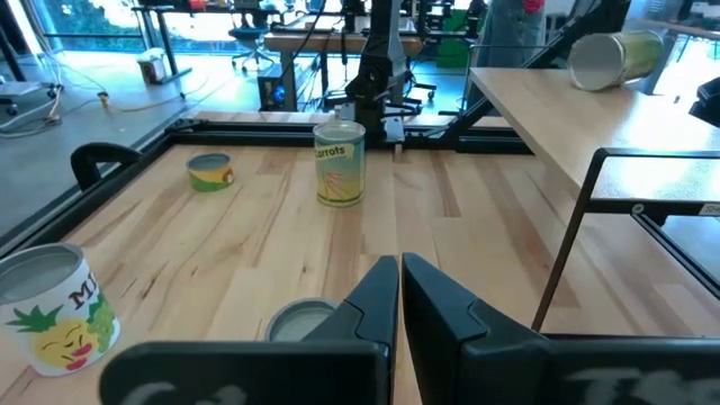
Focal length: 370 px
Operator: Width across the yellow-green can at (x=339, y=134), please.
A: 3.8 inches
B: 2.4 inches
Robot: B
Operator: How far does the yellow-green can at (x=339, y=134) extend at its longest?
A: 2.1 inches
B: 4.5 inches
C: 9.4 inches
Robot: B
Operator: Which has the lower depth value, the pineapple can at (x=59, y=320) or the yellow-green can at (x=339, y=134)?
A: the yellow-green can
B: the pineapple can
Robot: B
